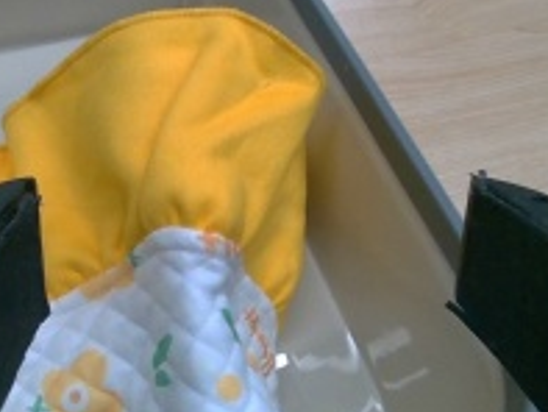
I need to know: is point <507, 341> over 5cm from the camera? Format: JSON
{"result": true}

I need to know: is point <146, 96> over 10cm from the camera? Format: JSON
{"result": true}

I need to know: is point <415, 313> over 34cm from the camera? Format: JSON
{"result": false}

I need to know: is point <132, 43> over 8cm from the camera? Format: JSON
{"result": true}

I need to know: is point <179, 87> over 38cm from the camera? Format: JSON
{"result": false}

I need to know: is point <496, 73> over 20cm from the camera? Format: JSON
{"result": true}

